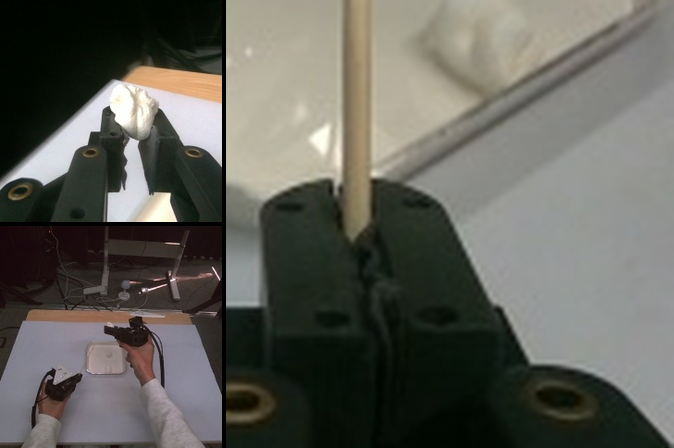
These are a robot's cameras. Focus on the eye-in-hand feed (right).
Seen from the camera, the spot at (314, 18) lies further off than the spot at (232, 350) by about 14 cm.
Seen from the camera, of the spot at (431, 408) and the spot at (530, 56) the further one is the spot at (530, 56).
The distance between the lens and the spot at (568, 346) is 17 cm.
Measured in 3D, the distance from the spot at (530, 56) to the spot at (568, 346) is 8 cm.
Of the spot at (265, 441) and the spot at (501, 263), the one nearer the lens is the spot at (265, 441).
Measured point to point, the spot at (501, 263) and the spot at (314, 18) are 8 cm apart.
